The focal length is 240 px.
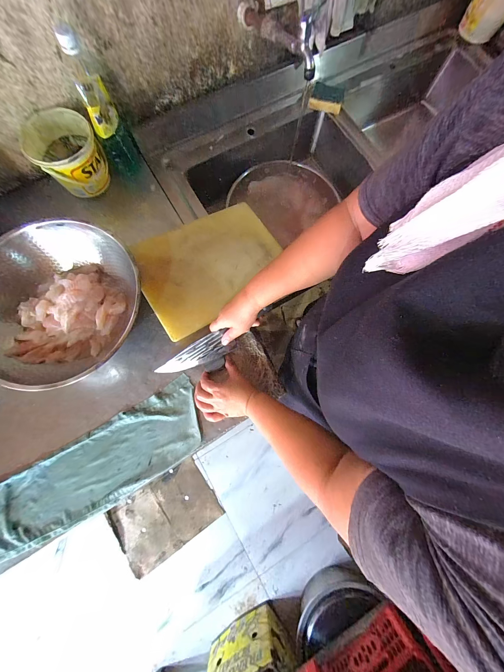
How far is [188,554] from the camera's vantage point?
1177 mm

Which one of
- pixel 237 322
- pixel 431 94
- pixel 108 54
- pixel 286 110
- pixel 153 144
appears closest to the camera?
pixel 237 322

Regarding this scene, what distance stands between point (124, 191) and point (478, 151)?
2.412 ft

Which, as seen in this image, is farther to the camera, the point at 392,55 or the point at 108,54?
the point at 392,55

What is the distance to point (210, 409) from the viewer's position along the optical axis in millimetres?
511

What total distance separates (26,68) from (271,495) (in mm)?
1654

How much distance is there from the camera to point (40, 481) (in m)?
0.508

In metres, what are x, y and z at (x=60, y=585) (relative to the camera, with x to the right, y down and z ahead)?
(-1.094, 1.427, 1.384)

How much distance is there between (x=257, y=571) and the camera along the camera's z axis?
1.173 metres

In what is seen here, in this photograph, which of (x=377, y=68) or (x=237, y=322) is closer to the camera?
(x=237, y=322)

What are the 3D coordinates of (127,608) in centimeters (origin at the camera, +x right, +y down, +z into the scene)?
(-68.1, 149.3, 132.6)

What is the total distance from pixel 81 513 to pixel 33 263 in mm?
549

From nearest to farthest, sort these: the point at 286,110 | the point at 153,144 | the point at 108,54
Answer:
the point at 108,54
the point at 153,144
the point at 286,110

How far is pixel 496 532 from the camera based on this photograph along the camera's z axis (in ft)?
0.405

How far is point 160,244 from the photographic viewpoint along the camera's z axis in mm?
575

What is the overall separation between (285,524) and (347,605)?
0.356 metres

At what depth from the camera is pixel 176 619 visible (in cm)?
110.1

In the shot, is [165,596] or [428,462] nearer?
[428,462]

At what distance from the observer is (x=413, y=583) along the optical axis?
159 mm

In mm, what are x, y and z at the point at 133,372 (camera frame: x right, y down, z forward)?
(-274, 85, 560)

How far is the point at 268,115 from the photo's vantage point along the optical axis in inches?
30.10

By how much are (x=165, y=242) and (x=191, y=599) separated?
154.3 centimetres

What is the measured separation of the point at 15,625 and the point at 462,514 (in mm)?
2265
